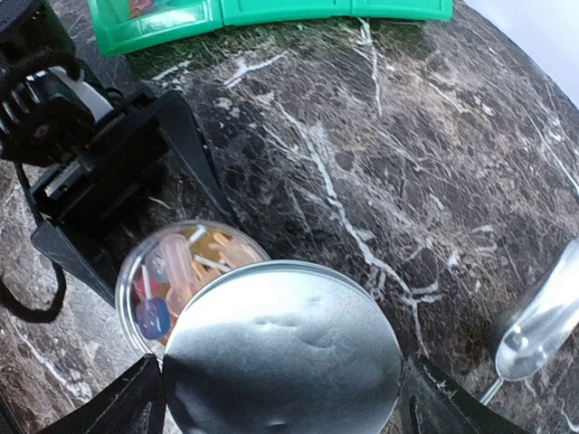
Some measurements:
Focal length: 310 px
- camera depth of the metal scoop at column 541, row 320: 151 millimeters
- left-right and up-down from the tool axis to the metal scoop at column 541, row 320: Right by 176 millimeters; down by 41 millimeters
